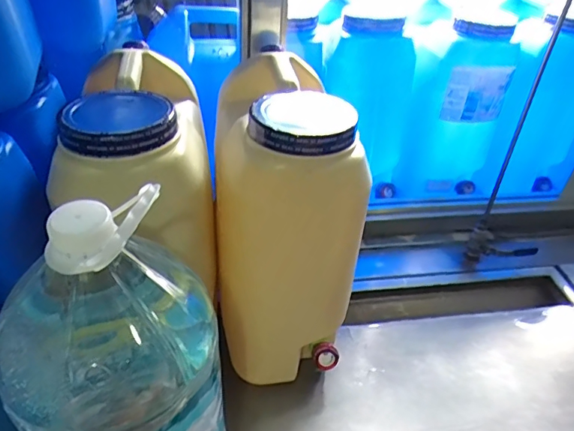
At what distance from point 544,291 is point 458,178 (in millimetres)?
309

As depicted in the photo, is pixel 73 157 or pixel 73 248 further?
pixel 73 157

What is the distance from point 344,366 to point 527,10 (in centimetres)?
89.4

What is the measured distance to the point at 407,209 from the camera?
106.9 centimetres

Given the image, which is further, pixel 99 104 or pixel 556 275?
pixel 556 275

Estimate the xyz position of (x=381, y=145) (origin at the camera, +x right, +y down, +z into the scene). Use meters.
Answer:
(0.213, -0.158, 1.084)

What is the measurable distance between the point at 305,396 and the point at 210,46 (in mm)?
655

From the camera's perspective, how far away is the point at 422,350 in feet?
2.686

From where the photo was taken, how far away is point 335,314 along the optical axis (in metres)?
0.705

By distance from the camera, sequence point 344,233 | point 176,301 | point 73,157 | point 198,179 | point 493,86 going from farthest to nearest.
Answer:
point 493,86 → point 344,233 → point 198,179 → point 73,157 → point 176,301

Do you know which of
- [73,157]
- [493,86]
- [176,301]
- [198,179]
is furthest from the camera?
[493,86]

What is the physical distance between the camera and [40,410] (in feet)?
1.182

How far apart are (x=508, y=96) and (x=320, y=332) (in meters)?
0.689

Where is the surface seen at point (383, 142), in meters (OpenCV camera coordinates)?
(0.217, -0.164, 1.080)

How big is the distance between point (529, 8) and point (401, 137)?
40.9 centimetres

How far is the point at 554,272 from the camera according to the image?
1.020m

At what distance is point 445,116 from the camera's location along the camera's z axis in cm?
102.3

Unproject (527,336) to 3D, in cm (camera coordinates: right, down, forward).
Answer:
(42.5, 21.3, 85.2)

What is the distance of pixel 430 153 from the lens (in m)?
1.087

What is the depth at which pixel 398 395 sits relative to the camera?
74.8 centimetres

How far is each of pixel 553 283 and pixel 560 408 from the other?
339mm

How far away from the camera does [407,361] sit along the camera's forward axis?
2.612 ft

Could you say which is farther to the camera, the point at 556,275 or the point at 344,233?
the point at 556,275
